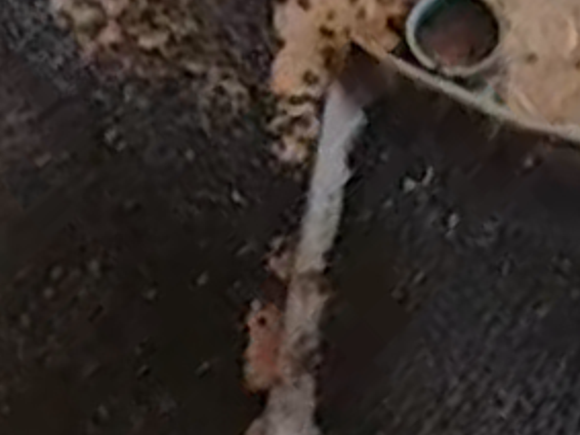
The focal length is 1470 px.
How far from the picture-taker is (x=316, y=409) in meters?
0.611

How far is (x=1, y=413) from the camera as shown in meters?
0.673

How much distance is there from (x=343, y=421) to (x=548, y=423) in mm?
85

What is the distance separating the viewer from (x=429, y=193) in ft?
2.074

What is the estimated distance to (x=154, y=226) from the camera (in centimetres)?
69.7

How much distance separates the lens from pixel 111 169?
27.88 inches

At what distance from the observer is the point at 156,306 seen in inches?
26.99

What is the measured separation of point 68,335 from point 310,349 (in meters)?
0.128

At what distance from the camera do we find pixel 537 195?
62.2cm

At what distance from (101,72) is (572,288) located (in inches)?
10.22

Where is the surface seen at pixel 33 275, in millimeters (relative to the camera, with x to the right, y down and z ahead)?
(-119, 28, 692)

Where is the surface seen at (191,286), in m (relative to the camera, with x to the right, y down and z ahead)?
(-0.046, 0.032, 0.687)

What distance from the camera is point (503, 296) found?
0.613 meters

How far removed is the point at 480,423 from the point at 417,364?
0.036m

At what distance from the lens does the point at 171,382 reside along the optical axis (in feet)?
2.212

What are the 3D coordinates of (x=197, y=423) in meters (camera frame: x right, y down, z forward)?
(-0.042, 0.094, 0.667)

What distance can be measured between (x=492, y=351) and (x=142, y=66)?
237 mm
